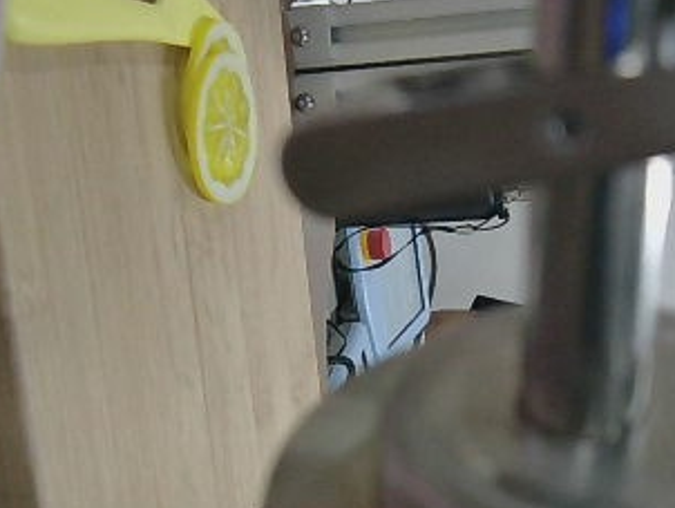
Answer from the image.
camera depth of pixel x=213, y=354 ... 0.401 m.
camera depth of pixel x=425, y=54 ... 0.517 m.
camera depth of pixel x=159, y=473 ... 0.354 m.
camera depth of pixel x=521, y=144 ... 0.114 m.
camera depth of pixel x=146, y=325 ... 0.353 m.
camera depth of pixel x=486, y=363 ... 0.147 m.
